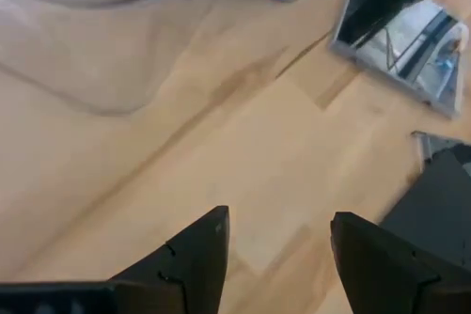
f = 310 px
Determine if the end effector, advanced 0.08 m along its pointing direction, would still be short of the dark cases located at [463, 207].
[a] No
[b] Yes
[b] Yes
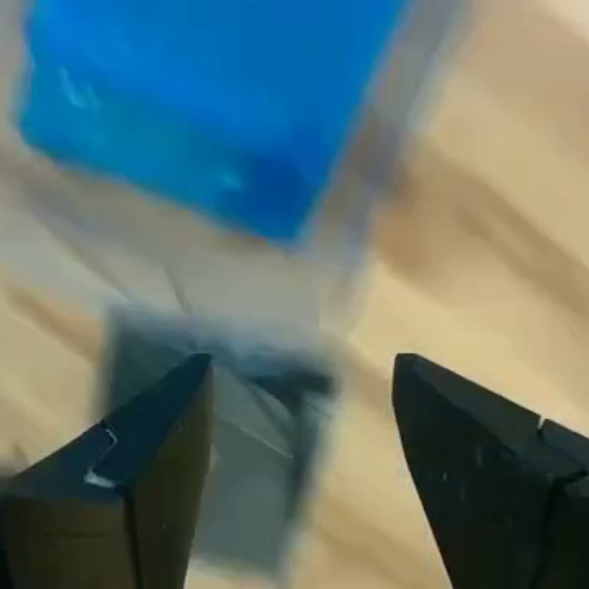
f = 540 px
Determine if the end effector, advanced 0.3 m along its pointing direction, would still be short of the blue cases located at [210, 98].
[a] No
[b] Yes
[a] No
